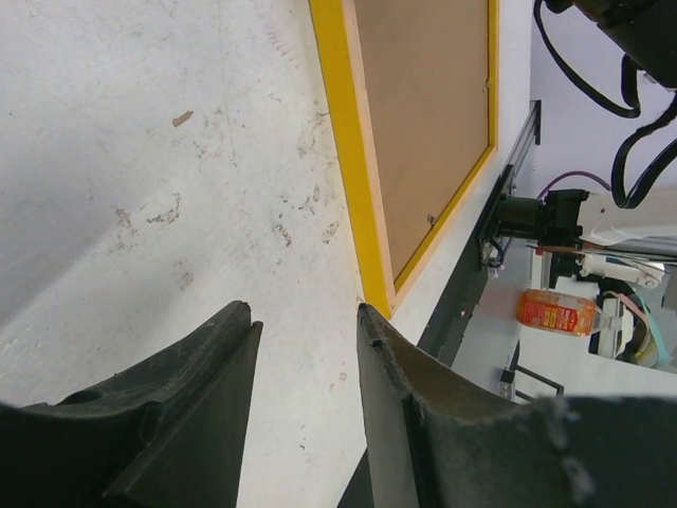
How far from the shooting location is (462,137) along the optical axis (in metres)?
0.514

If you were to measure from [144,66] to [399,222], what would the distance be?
0.254m

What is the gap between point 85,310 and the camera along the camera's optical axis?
0.552 ft

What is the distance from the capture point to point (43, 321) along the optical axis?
15.5cm

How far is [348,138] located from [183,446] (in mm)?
247

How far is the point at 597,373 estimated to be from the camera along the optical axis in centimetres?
239.0

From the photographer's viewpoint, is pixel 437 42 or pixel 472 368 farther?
pixel 472 368

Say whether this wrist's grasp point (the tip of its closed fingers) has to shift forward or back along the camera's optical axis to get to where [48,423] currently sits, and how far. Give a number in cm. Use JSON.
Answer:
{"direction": "back", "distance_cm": 10.8}

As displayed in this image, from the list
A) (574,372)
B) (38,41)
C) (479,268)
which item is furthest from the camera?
(574,372)

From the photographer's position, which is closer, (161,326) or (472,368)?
(161,326)

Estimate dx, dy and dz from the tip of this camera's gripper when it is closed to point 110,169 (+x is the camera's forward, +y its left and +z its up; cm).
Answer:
(2.0, 7.5, 5.1)

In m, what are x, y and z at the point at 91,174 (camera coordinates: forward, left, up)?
(0.163, 0.090, 0.029)

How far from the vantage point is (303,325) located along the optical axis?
11.90 inches

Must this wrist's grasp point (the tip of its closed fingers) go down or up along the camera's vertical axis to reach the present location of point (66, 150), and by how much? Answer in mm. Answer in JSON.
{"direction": "up", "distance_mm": 55}

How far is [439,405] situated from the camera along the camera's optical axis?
69 mm

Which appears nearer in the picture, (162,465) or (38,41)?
(162,465)

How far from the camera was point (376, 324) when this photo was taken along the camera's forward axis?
0.118 m

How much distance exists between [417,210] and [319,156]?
0.529 feet

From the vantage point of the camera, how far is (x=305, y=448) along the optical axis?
0.330 m

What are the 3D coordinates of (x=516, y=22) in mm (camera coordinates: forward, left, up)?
(654, -250, 325)

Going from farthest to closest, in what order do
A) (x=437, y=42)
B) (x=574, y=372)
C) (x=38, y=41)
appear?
(x=574, y=372), (x=437, y=42), (x=38, y=41)

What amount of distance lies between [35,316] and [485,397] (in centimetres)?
15.1

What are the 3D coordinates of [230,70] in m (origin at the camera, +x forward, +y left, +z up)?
(0.214, 0.051, 0.086)

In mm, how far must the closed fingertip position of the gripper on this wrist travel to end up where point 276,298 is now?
125

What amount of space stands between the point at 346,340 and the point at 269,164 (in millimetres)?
166

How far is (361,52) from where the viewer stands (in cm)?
27.6

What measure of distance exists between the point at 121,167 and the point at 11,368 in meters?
0.081
